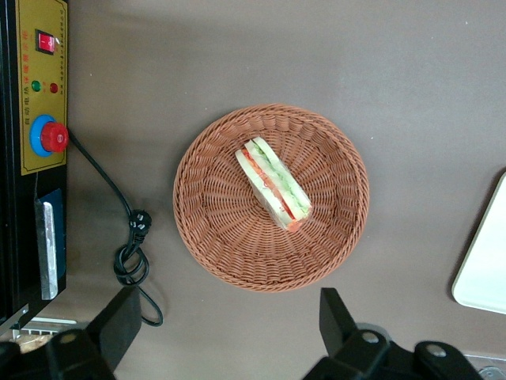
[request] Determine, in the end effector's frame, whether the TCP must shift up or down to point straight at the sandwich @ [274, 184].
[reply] up
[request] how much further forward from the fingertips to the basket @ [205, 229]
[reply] 33.8 centimeters
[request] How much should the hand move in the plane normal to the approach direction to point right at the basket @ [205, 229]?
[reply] left 6.7 centimeters and down 6.3 centimeters
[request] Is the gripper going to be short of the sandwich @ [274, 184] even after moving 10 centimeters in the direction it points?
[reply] yes
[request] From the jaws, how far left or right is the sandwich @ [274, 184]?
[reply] right 4.0 centimeters
